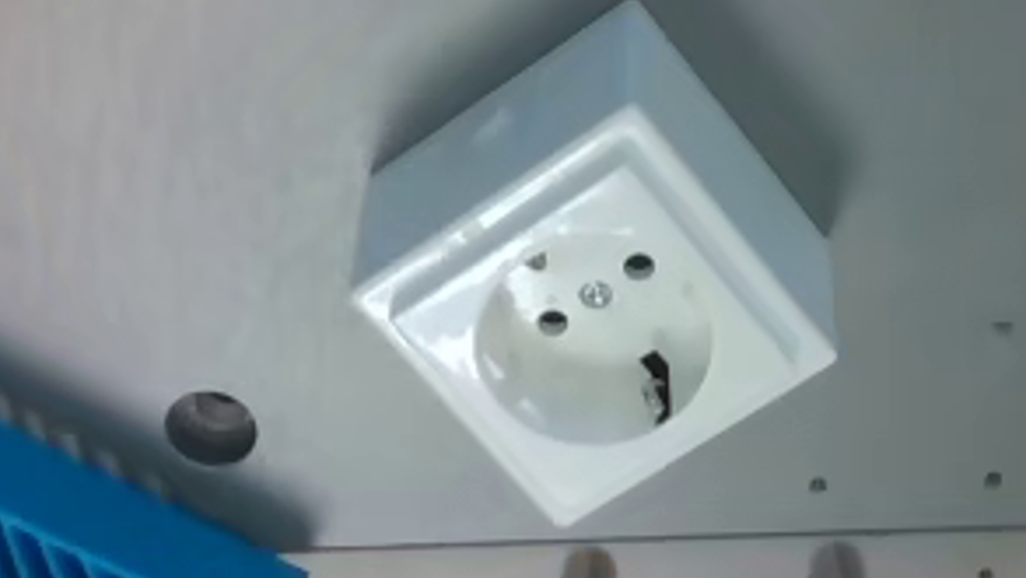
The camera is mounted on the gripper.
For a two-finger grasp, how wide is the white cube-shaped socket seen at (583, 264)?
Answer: To grasp the white cube-shaped socket seen at (583, 264), the gripper must open about 7.4 centimeters.
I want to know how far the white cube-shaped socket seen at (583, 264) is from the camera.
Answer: The white cube-shaped socket seen at (583, 264) has a depth from the camera of 36.9 centimeters.
